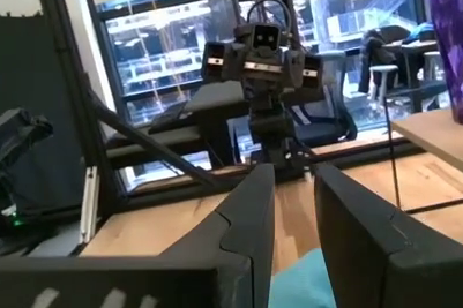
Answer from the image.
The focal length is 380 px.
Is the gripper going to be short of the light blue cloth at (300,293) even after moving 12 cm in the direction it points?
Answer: yes
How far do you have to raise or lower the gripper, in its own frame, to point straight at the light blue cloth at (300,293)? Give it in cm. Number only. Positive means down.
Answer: 22.8
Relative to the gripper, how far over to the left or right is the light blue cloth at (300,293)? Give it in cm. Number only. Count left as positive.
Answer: -2.4
